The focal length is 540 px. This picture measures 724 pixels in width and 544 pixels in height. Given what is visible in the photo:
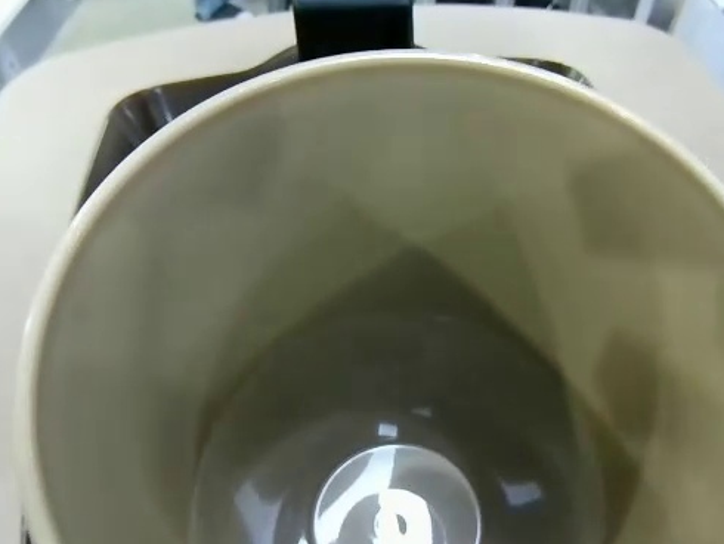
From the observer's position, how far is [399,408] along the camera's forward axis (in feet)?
0.50

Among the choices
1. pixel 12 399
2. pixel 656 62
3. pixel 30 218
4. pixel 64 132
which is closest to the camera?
pixel 12 399

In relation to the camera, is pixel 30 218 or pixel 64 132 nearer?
pixel 30 218

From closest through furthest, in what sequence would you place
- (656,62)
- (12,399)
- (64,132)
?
(12,399)
(64,132)
(656,62)

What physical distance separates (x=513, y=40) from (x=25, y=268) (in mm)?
358

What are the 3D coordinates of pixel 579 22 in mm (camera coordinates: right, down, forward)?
(179, -210, 391)

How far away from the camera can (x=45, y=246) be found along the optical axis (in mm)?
261

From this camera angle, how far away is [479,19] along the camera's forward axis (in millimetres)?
383

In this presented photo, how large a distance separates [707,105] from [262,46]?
332 mm

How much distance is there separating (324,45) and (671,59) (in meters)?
0.38

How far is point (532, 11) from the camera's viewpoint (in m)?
0.40

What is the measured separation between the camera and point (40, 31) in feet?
6.70

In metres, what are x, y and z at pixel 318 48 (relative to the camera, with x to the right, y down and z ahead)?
(-0.010, -0.052, 0.118)

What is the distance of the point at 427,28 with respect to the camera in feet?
1.23

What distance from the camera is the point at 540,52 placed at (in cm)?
35.9

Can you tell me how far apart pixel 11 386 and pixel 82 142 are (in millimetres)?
166

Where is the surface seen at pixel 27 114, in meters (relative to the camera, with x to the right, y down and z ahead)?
(-0.246, -0.120, 0.332)

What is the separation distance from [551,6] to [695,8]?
528 millimetres

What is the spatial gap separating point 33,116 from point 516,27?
1.207 feet

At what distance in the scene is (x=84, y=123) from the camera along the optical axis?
1.049 feet

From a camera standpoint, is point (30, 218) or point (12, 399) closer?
point (12, 399)

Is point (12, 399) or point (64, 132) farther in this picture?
point (64, 132)

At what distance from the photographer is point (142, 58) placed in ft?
1.19
